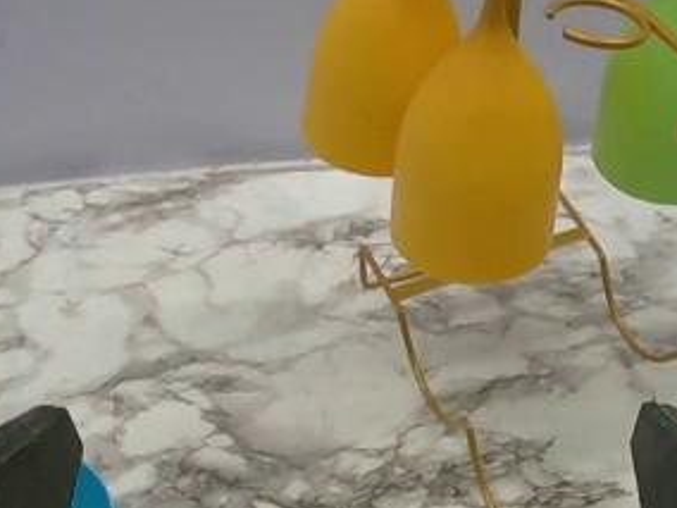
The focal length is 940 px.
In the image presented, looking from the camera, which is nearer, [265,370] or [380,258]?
[265,370]

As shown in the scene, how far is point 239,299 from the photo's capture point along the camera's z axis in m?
0.680

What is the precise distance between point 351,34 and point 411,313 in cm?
25.2

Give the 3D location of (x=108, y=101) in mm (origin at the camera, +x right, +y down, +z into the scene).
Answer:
(-178, -118, 747)

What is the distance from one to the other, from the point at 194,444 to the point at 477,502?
181 millimetres

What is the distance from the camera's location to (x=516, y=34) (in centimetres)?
39.6

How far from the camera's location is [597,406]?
59.8 centimetres

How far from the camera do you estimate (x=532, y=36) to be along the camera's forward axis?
2.405 feet

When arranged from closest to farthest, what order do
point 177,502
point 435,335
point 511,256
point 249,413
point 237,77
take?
1. point 511,256
2. point 177,502
3. point 249,413
4. point 435,335
5. point 237,77

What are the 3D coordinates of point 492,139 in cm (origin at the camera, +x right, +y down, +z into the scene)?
(6.7, -4.9, 40.4)

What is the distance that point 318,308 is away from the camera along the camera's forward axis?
67.1 centimetres

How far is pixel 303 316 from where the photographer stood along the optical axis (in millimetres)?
666

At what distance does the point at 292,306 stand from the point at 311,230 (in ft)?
0.264

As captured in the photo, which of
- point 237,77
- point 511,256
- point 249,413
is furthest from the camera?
point 237,77

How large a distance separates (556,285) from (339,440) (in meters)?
0.206

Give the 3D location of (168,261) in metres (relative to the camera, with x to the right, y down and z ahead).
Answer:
(-0.127, 0.006, 0.712)

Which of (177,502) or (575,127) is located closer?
(177,502)

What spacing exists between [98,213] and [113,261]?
5.8 cm

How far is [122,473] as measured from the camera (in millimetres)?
578

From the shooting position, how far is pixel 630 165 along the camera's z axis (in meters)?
0.470

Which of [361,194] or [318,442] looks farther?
[361,194]

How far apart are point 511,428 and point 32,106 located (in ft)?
1.451

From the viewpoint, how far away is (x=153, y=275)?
2.303ft
